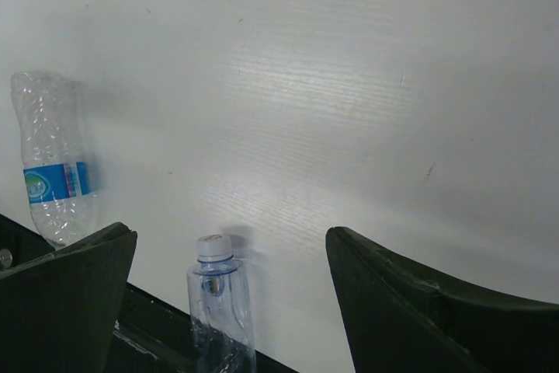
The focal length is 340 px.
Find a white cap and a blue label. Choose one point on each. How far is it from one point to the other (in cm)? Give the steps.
White cap: at (213, 250), depth ~ 29.7 cm
Blue label: at (55, 182), depth ~ 36.1 cm
Gap across the image ~ 18.6 cm
Depth gap = 36.1 - 29.7 = 6.4 cm
Distance = sqrt(gap across the image**2 + depth gap**2) = sqrt(18.6**2 + 6.4**2) = 19.7 cm
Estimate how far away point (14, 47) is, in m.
0.444
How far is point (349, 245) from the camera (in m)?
0.118
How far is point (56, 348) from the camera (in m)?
0.084
